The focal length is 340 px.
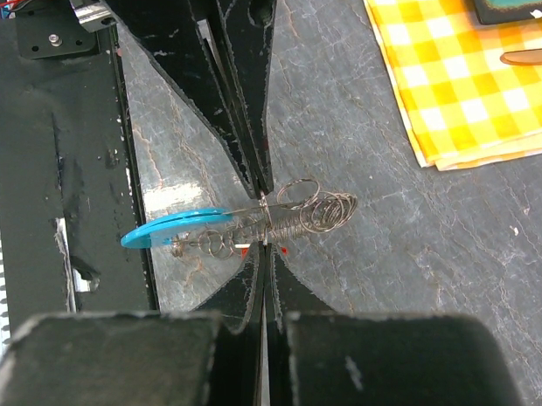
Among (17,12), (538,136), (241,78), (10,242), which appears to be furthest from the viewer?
(538,136)

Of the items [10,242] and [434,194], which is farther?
[434,194]

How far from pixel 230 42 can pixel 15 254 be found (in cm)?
29.6

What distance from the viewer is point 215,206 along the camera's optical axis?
316mm

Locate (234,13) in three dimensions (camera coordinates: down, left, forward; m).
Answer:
(-0.051, 0.010, 0.091)

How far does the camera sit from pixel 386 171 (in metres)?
0.338

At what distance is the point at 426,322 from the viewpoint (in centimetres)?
3.3

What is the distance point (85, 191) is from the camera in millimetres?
307

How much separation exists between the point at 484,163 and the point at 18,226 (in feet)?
1.457

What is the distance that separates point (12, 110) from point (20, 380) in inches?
14.73

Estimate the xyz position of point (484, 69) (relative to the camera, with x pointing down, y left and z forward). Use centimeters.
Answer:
(-14.5, -23.2, 36.8)

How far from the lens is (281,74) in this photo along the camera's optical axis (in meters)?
0.350

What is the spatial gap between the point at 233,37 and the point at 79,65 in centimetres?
30.7

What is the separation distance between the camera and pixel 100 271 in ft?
0.965

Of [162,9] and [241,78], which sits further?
[241,78]

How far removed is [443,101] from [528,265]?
18.3cm

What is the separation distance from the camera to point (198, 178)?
321 mm

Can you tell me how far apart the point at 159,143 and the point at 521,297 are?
1.232 feet

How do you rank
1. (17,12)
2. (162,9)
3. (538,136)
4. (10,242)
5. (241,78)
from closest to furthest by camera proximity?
1. (162,9)
2. (241,78)
3. (10,242)
4. (17,12)
5. (538,136)

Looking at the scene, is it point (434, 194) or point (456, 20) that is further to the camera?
point (456, 20)

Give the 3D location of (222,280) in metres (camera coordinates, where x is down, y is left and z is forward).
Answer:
(0.069, 0.043, 0.303)

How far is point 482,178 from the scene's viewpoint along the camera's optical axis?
346 mm

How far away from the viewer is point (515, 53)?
375 mm
